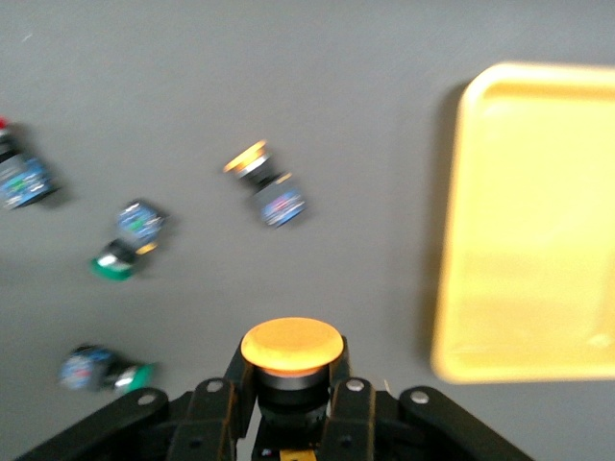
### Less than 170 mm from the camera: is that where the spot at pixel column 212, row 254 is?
No.

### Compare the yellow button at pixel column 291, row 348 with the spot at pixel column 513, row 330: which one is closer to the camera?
The yellow button at pixel column 291, row 348.

